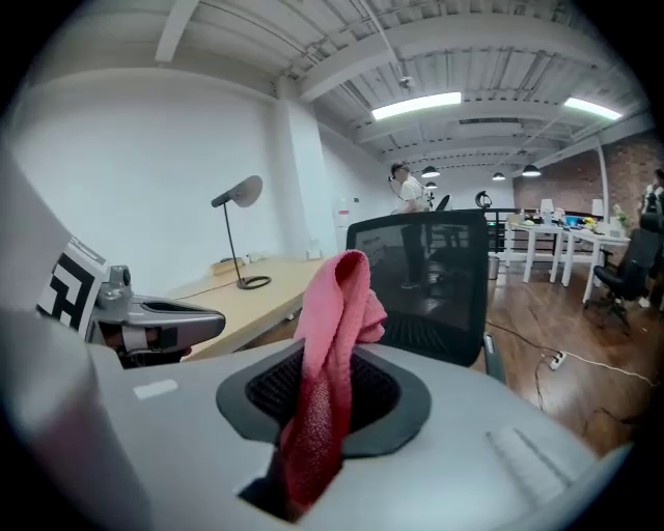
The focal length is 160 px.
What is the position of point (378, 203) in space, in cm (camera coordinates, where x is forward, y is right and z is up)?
(391.4, 128.4, 154.6)

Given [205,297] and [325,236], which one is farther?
[325,236]

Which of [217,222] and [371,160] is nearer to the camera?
[217,222]

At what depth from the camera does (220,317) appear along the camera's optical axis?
0.15m

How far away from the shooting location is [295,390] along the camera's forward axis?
82 millimetres

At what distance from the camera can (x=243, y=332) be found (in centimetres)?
37.5

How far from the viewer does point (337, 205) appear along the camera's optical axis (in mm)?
2228

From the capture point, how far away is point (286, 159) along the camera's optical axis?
1.50m

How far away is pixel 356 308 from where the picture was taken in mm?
95

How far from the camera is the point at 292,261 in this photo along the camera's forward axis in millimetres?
1101

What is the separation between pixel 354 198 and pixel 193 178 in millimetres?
2633

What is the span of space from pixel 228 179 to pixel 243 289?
3.671 ft

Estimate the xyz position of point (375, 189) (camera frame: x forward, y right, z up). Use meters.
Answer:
(3.773, 1.177, 1.892)

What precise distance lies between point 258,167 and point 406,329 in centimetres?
180.9

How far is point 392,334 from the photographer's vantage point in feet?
1.64

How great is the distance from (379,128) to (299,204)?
2.70 m

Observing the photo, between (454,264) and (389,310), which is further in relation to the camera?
(389,310)

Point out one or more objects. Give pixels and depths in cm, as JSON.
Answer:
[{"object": "cloth", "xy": [330, 343], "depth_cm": 8.8}]
